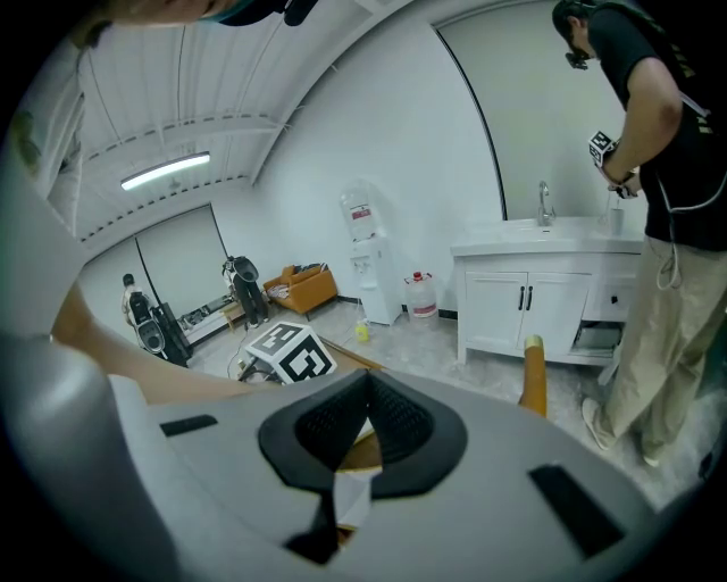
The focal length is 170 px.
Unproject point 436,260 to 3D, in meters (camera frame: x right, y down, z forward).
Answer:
(0.576, -0.217, 1.371)

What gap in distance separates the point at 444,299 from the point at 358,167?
1.480 metres

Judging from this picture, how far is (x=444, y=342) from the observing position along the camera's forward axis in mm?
1261

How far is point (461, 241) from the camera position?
78.6 cm

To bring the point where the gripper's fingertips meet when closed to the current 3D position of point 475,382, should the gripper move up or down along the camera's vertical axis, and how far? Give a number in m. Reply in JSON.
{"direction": "down", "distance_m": 0.535}

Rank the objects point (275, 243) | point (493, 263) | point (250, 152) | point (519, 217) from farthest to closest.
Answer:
point (275, 243)
point (250, 152)
point (519, 217)
point (493, 263)

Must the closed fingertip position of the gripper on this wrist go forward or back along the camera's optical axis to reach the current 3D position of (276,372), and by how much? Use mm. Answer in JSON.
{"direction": "forward", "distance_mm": 44}

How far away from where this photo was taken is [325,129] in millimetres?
1435

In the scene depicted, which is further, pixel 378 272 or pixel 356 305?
pixel 356 305

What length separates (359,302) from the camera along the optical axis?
92.25 inches

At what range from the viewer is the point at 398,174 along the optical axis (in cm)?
125.0

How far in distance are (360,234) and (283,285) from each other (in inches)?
81.85

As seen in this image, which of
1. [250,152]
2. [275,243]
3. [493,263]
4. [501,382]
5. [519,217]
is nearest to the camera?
[493,263]

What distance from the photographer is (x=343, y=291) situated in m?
2.483

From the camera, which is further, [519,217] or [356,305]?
[356,305]

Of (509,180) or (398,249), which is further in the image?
(398,249)

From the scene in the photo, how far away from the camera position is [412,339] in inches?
55.85

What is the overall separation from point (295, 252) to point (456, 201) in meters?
2.707

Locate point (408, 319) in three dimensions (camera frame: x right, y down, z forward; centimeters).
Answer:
(41.0, 34.0, 170.2)

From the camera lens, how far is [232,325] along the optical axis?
2.797 metres

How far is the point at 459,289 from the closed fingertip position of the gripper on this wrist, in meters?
0.876

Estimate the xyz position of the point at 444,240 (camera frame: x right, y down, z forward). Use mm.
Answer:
(601, -364, 1256)

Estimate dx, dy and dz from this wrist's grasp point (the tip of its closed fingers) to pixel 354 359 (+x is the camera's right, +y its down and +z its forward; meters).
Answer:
(-0.029, 0.145, 0.335)

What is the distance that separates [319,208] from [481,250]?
1.958 m

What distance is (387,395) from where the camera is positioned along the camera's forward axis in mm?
85

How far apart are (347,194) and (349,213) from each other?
0.555 ft

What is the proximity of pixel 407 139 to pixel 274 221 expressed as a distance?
9.619 feet
